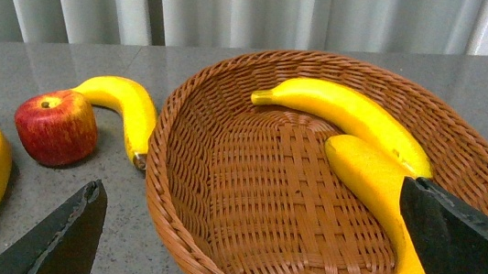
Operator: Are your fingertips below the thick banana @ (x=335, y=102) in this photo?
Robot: Yes.
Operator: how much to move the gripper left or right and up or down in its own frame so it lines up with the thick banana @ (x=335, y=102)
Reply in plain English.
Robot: Shift 117 millimetres right and 114 millimetres down.
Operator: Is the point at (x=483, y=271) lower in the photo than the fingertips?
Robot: Yes.
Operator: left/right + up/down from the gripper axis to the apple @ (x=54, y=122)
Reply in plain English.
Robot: It's 152 millimetres left and 107 millimetres down in the gripper's frame.
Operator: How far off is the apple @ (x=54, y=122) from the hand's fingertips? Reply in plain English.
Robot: It's 272 millimetres.
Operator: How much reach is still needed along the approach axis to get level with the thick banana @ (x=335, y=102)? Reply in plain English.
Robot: Roughly 251 millimetres.
